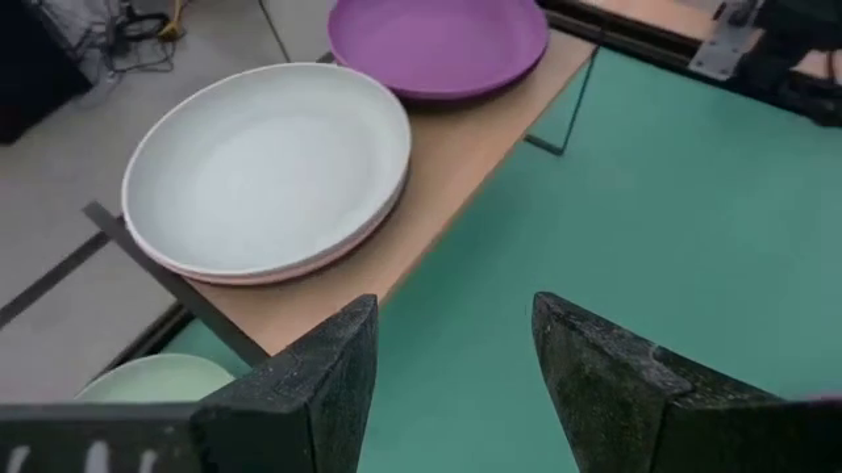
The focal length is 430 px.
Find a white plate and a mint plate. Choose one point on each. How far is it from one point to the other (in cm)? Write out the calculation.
White plate: pixel (271, 164), depth: about 31.8 cm
Mint plate: pixel (151, 381), depth: about 38.7 cm
Offset across the image: about 23.0 cm
Depth offset = 38.7 - 31.8 = 6.9 cm
Distance = sqrt(offset across the image^2 + depth offset^2) = sqrt(23.0^2 + 6.9^2) = 24.0 cm
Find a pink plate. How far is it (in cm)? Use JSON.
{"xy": [284, 270], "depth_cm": 24.5}
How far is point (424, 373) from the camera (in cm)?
39.4
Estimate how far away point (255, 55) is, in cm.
215.2
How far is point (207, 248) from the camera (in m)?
0.274
